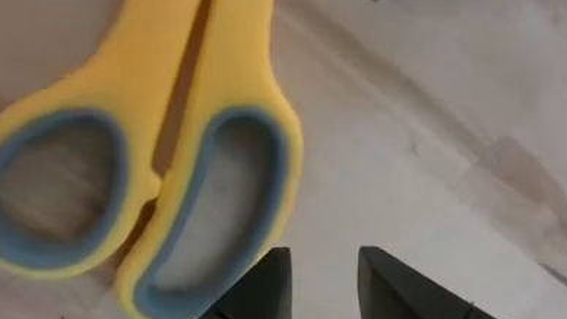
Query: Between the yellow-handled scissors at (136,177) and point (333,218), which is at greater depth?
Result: Looks like point (333,218).
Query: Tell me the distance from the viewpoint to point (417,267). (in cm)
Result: About 14.8 centimetres from the camera.
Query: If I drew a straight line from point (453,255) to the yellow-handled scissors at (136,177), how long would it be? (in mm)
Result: 100 millimetres or so.
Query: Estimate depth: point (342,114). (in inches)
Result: I'd estimate 4.8 inches.
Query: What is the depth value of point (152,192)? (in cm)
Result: Approximately 11.1 centimetres.
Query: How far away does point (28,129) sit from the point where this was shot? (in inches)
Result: Maybe 4.0 inches.
